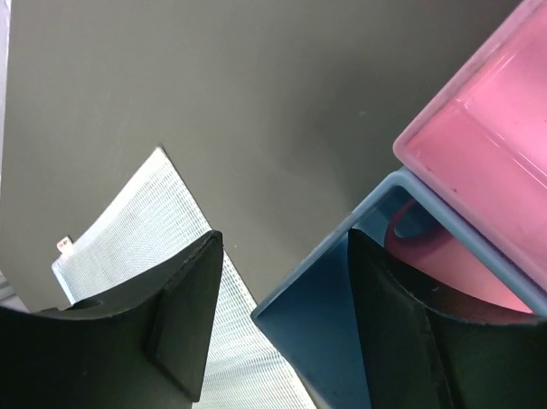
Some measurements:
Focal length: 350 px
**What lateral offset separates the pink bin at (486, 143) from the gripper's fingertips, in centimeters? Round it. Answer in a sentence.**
The off-center distance of the pink bin at (486, 143) from the gripper centerline is 7 cm to the right.

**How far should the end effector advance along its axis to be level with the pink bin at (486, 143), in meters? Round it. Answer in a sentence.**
The approach depth from the fingertips to the pink bin at (486, 143) is about 0.01 m.

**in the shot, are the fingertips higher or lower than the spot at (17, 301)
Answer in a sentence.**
In the shot, the fingertips appear higher than the spot at (17, 301).

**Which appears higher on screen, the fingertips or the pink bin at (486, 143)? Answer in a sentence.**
The pink bin at (486, 143) is higher in the camera image.

